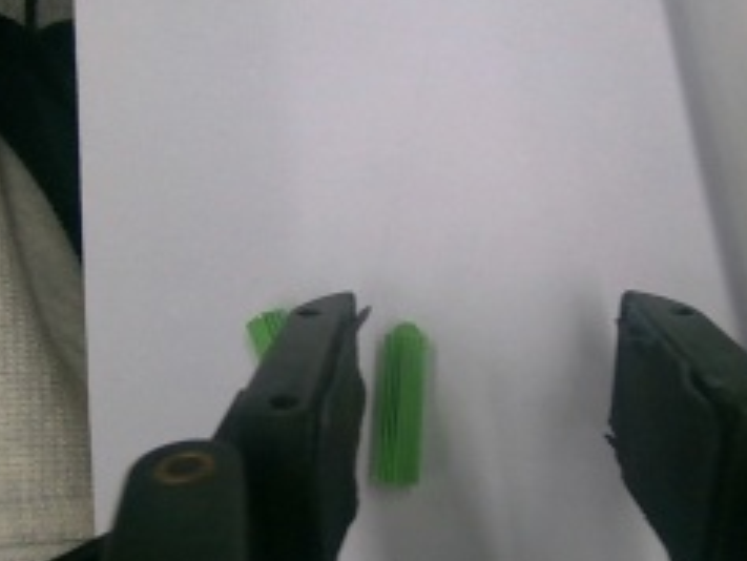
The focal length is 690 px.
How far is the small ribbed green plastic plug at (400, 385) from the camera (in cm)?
11.1
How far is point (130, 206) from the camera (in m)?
0.124
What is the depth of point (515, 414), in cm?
11.2
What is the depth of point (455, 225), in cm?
11.8
